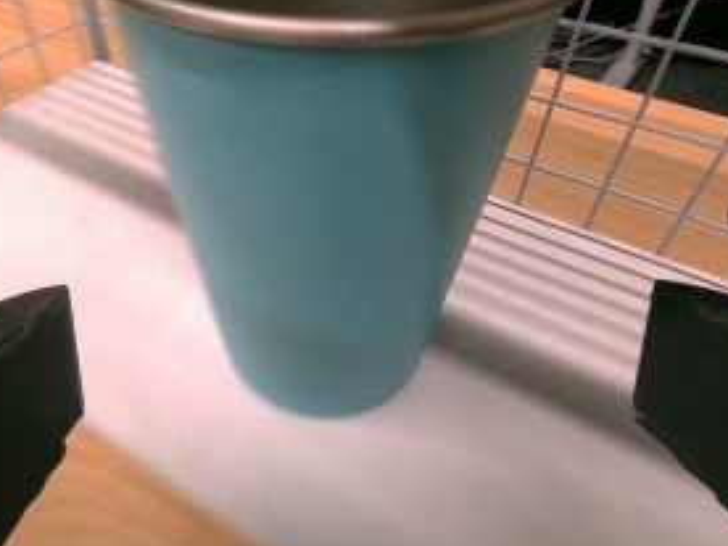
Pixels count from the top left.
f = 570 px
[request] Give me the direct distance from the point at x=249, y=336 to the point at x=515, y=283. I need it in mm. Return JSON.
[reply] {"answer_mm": 111}
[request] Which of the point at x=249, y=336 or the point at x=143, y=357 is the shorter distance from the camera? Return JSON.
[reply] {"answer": "point at x=249, y=336"}
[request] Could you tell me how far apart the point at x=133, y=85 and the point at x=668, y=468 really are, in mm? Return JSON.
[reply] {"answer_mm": 283}
